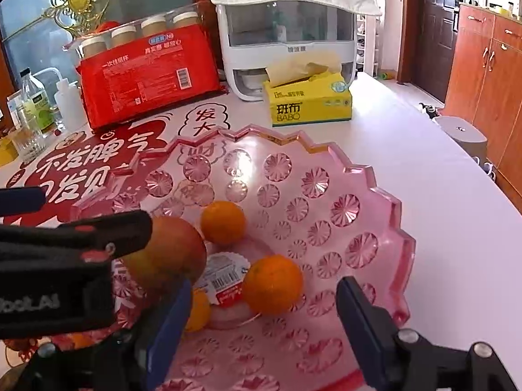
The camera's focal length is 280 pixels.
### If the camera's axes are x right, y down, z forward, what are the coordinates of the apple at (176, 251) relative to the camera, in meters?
(-0.062, 0.030, 0.187)

